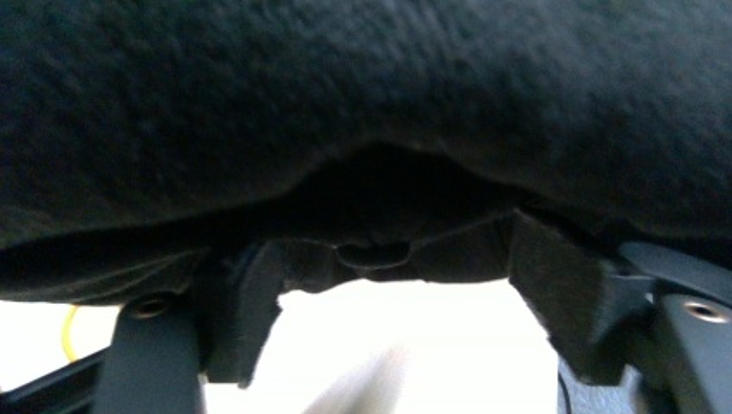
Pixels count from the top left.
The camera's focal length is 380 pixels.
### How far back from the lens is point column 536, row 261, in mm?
86

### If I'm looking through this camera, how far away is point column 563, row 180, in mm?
67

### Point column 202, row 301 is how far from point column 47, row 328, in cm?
33

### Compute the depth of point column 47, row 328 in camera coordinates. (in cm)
30

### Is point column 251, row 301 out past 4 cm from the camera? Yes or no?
yes

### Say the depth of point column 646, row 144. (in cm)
6

